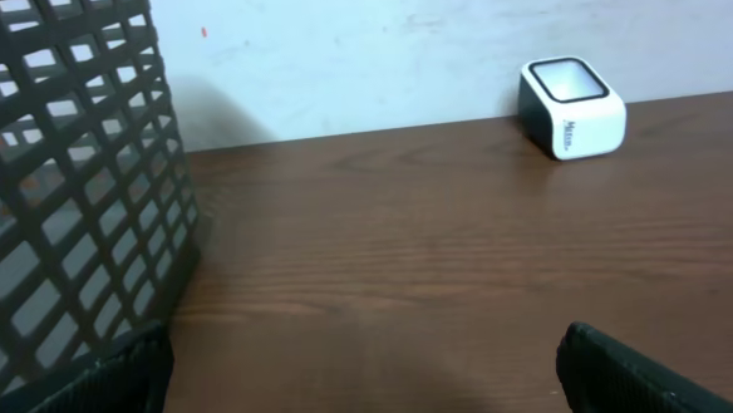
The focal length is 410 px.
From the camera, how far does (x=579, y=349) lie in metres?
0.09

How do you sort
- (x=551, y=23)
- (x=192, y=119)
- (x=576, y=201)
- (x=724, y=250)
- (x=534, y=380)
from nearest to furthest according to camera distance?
1. (x=534, y=380)
2. (x=724, y=250)
3. (x=576, y=201)
4. (x=551, y=23)
5. (x=192, y=119)

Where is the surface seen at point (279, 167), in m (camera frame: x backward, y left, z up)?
(-0.540, 0.116, 0.052)

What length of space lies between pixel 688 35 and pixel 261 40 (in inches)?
22.66

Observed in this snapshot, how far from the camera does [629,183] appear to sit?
42.1 centimetres

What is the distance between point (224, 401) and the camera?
0.27 m

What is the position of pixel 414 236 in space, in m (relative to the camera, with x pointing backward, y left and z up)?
(-0.388, -0.045, -0.028)

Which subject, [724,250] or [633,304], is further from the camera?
[724,250]

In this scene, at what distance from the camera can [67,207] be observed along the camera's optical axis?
20.9 centimetres

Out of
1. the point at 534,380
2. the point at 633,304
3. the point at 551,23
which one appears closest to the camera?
the point at 534,380

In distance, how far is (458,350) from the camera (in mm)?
281

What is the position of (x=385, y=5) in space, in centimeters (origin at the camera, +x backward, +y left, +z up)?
(-52.3, -2.5, 26.1)

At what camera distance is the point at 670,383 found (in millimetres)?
66

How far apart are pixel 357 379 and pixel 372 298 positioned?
0.07 m

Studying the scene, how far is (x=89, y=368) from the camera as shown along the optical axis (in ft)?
0.24

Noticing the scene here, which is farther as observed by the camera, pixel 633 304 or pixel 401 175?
pixel 401 175

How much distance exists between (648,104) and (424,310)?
1.626ft

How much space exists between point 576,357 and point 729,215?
395mm

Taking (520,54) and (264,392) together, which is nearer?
(264,392)

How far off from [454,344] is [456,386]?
0.03 meters

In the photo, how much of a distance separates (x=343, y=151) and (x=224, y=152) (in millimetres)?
184

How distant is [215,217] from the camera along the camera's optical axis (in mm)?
452

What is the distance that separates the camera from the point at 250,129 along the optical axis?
2.000 ft
